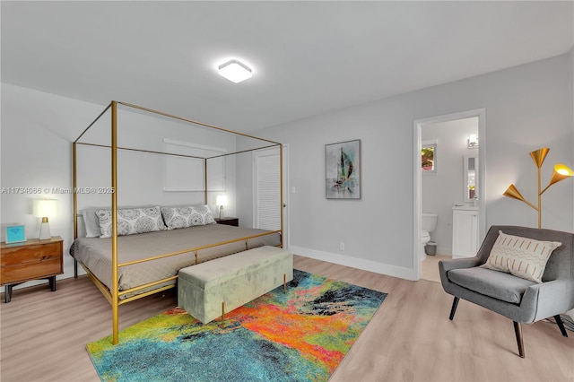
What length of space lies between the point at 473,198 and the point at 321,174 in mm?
2629

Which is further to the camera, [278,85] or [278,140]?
[278,140]

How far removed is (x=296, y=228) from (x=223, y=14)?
11.3ft

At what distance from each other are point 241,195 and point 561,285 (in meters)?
4.75

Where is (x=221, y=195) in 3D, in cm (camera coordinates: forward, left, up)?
(519, 141, -9)

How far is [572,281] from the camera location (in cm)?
180

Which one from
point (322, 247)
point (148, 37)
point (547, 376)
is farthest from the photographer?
point (322, 247)

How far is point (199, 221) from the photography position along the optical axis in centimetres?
409

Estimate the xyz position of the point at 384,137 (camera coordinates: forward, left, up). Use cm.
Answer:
(344, -140, 77)

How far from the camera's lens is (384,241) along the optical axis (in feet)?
11.3

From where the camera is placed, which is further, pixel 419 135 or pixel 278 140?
pixel 278 140

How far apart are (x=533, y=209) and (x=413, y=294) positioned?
1.49m

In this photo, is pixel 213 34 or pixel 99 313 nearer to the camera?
pixel 213 34

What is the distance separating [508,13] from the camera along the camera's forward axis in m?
1.79

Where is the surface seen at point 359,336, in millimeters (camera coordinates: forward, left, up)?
(1986, -600, -1211)

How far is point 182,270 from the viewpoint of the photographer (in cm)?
219

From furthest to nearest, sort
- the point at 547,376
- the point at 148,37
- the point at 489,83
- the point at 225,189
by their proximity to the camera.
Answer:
the point at 225,189 > the point at 489,83 > the point at 148,37 > the point at 547,376

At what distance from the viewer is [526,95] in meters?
2.49

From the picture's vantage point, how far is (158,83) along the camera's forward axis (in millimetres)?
2873

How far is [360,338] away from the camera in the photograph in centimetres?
197

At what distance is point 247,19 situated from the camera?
182cm

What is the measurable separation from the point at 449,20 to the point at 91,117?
4459 millimetres

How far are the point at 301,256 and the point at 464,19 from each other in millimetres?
3714
